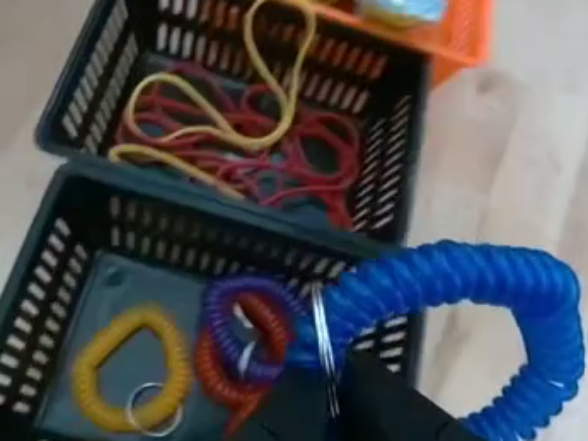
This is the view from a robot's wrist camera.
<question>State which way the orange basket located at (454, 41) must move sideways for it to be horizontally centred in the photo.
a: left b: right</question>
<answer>a: left</answer>
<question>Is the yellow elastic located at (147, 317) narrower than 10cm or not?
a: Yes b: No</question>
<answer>a: Yes</answer>
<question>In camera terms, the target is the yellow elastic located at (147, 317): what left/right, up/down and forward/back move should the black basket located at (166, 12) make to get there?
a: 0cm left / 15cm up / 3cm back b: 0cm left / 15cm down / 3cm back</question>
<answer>b: 0cm left / 15cm down / 3cm back</answer>
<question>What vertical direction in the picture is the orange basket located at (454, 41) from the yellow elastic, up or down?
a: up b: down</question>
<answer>a: up</answer>
